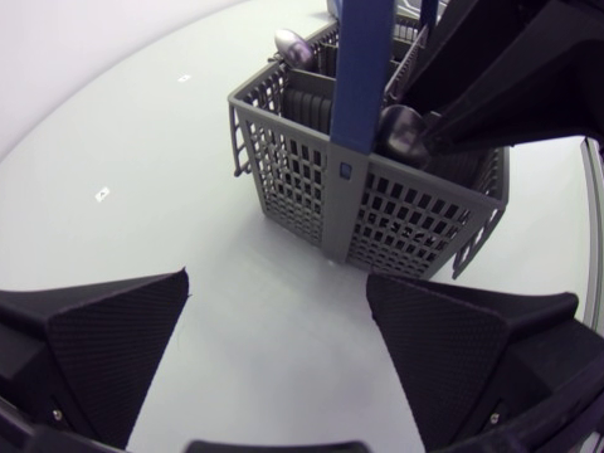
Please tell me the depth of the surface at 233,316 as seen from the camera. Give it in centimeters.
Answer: 19.8 cm
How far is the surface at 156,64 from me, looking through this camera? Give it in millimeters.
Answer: 420 mm
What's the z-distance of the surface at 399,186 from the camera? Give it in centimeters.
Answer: 13.0 cm
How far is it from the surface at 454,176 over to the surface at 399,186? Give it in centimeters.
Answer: 5.8 cm
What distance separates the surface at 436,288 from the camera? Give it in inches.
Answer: 2.9 in
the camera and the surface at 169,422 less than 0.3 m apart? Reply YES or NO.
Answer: YES
